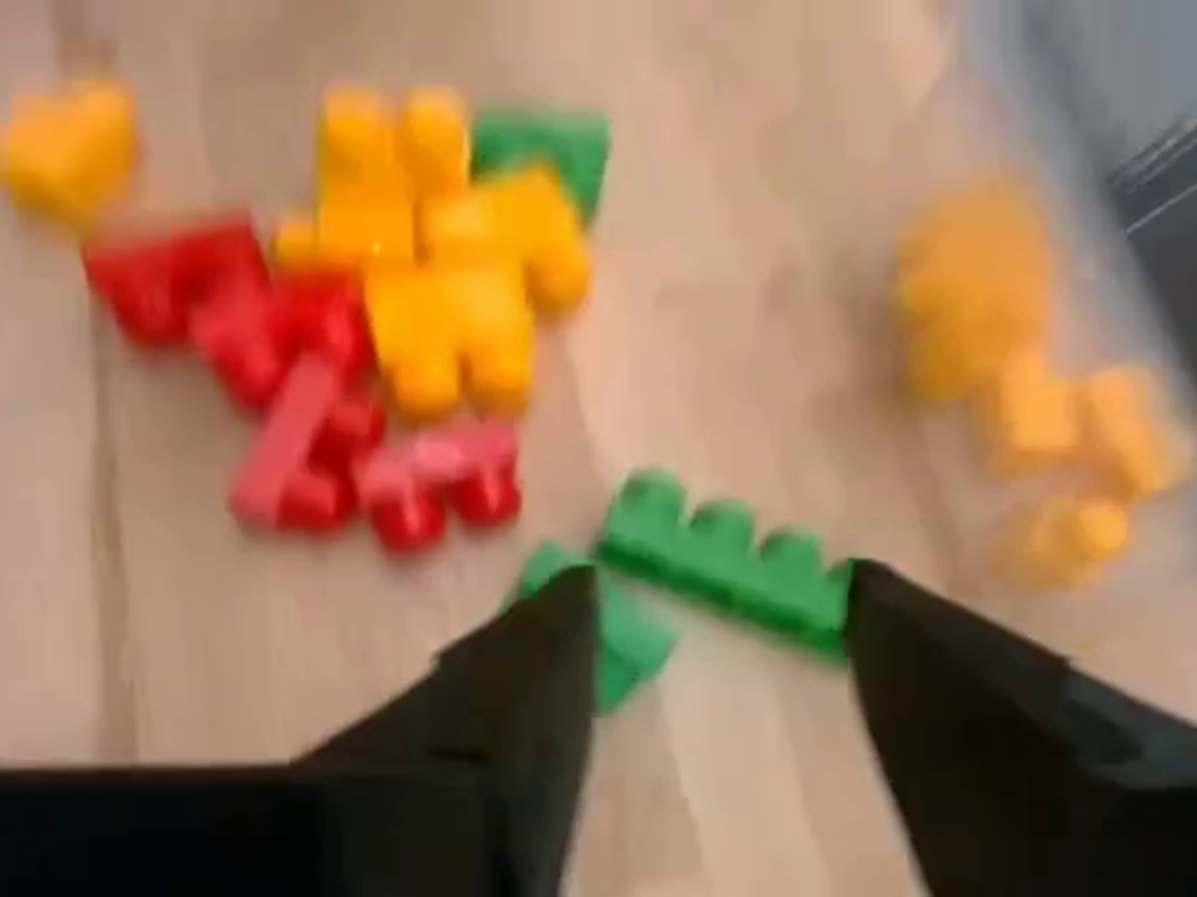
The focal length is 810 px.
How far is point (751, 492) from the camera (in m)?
0.371
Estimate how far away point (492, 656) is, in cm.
7.5
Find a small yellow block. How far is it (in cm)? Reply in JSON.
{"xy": [63, 145], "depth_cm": 32.7}
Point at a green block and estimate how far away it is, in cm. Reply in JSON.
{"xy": [774, 586], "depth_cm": 32.8}
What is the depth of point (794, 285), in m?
0.415
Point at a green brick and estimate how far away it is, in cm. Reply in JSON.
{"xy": [634, 636], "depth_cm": 30.8}
